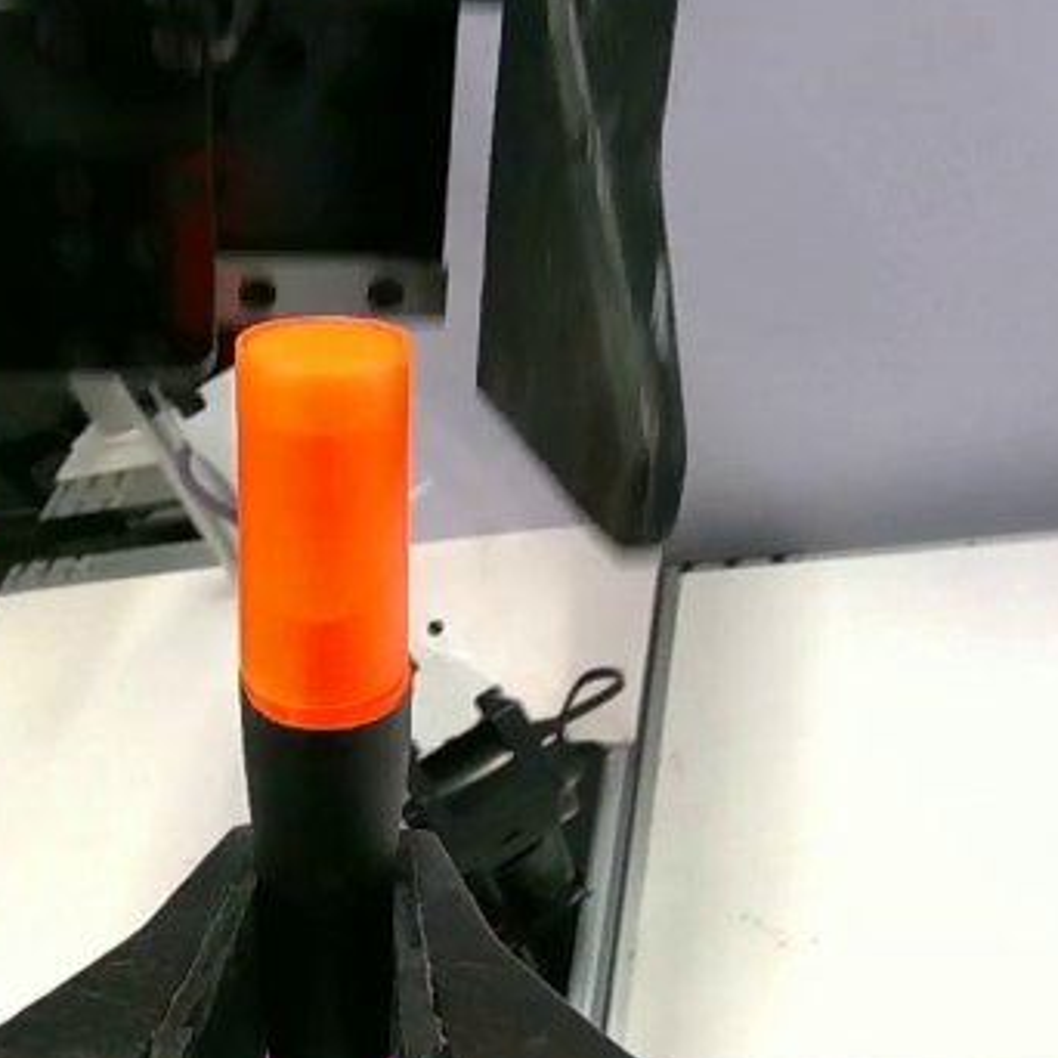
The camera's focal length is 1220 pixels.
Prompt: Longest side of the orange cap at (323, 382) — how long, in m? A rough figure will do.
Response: 0.04 metres

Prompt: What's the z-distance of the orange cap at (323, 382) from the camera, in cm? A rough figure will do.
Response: 10 centimetres

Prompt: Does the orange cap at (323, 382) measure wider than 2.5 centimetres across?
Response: No

